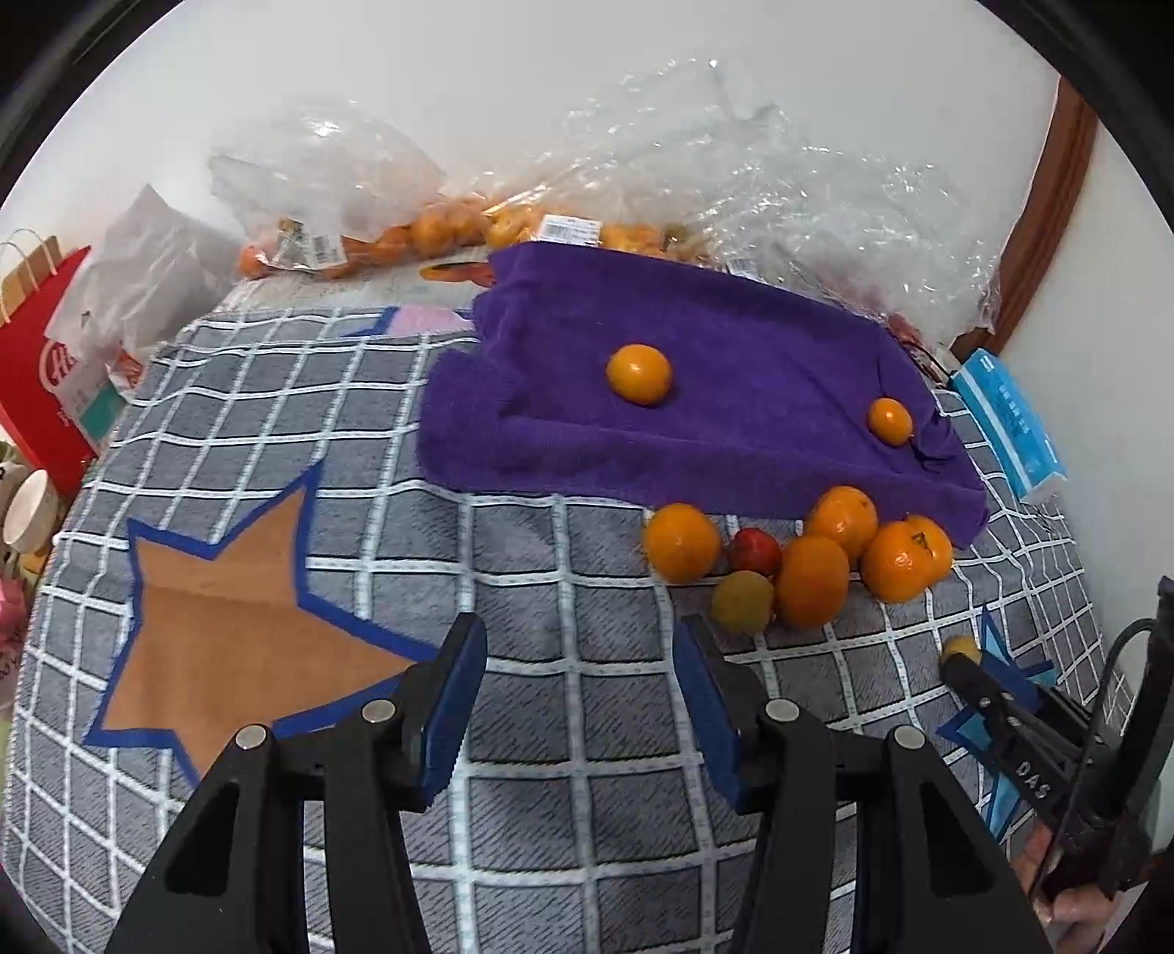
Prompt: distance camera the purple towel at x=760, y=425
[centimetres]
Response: 25.7 centimetres.

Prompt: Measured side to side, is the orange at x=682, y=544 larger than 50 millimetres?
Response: No.

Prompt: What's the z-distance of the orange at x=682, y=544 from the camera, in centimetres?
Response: 17.7 centimetres.

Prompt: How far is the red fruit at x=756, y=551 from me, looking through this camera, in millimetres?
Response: 184 millimetres.

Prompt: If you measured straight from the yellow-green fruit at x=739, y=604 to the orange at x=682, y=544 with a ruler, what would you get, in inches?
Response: 1.3 inches.

